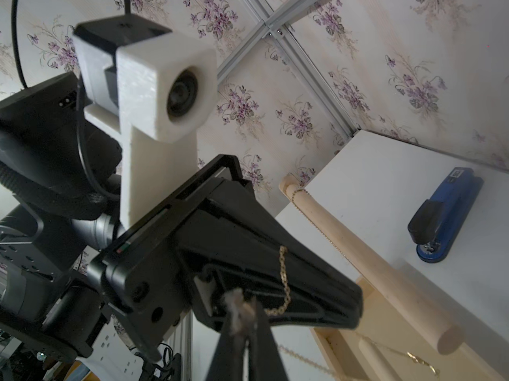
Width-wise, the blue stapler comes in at 66 millimetres.
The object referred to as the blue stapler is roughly 151 millimetres long.
